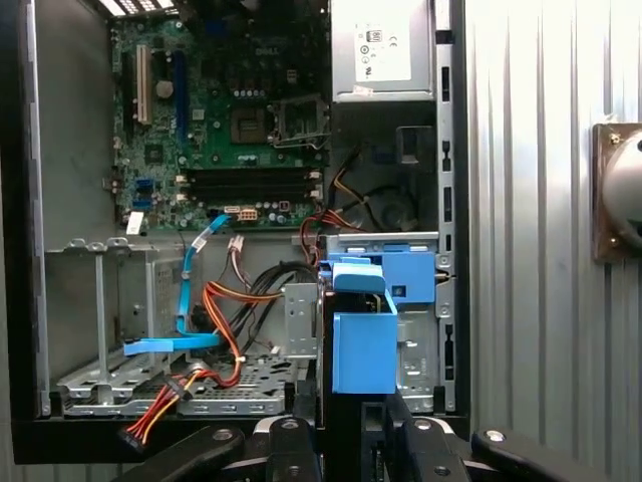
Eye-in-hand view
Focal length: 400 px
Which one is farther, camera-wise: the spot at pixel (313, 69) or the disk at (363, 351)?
The spot at pixel (313, 69)

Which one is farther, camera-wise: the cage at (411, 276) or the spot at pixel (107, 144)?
The spot at pixel (107, 144)

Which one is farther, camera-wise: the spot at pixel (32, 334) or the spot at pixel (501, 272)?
The spot at pixel (501, 272)

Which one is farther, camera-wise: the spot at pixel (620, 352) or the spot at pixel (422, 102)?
The spot at pixel (620, 352)

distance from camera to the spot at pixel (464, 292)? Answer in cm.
29.9 centimetres

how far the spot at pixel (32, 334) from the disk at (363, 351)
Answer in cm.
30.0 centimetres

